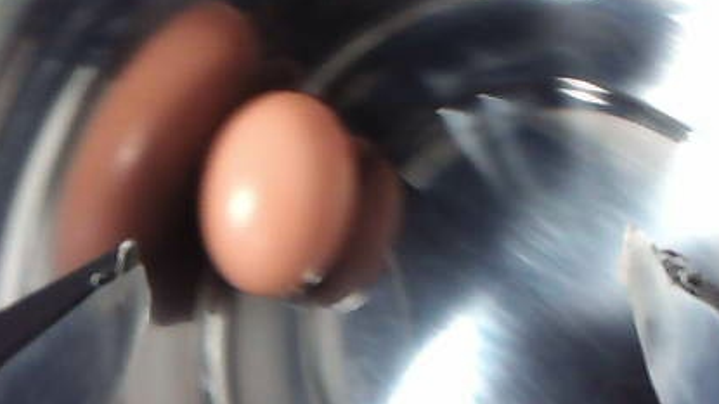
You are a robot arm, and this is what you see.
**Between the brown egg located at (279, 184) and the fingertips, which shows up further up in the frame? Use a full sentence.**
In the frame, the brown egg located at (279, 184) appears further up.

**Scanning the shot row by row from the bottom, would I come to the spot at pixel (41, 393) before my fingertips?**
Yes.

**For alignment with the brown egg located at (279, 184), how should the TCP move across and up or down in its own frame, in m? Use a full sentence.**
To center the brown egg located at (279, 184) on the tool axis, the gripper moves 0.031 meters left and 0.023 meters down.

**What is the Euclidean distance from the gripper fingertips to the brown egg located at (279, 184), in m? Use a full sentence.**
Measured from the fingertips, the brown egg located at (279, 184) is 0.095 meters away.

